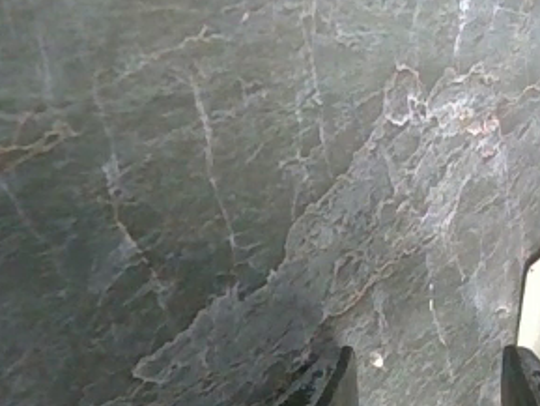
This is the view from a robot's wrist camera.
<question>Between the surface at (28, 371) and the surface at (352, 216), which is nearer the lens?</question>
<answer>the surface at (28, 371)</answer>
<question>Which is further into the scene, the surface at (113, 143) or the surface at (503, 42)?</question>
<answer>the surface at (503, 42)</answer>
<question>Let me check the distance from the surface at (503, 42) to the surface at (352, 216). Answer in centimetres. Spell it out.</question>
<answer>five centimetres</answer>
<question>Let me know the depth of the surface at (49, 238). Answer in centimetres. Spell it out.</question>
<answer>ten centimetres</answer>
